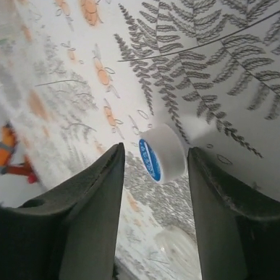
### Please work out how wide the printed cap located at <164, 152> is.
2.5 centimeters

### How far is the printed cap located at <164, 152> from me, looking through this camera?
15.0 centimeters

